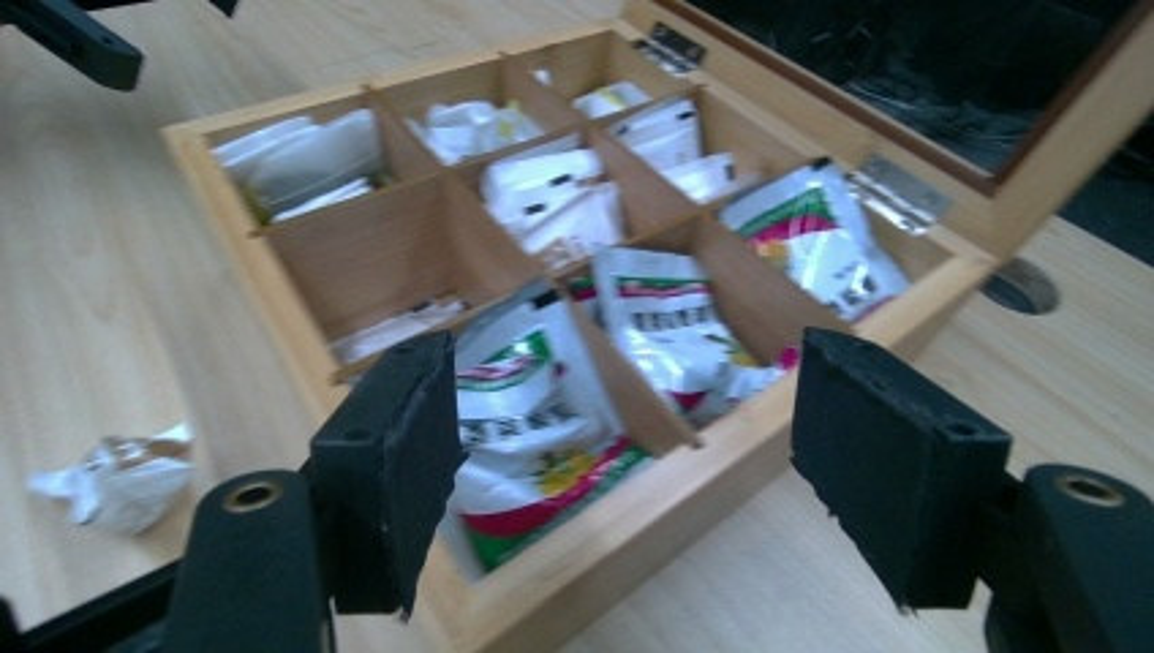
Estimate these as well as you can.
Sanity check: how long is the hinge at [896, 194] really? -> 3.8 centimeters
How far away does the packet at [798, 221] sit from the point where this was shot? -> 24.0 centimeters
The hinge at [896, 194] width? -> 1.9 centimeters
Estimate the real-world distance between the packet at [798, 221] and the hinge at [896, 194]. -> 4.1 centimeters
